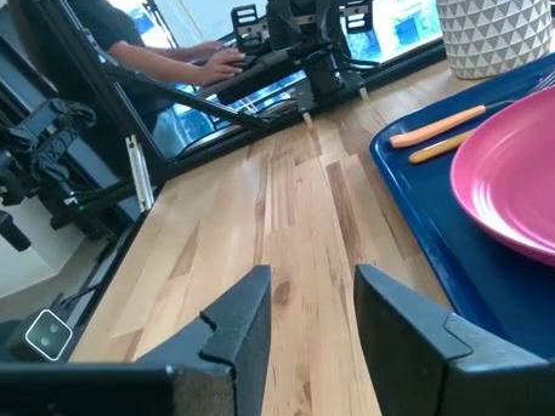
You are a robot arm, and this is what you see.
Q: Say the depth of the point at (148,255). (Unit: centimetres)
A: 55.2
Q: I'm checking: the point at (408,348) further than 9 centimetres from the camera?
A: Nope
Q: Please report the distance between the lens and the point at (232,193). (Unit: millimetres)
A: 602
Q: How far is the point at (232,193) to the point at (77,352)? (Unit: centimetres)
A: 29.3
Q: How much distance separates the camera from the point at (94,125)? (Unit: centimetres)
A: 86.1
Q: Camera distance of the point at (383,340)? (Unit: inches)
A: 3.3
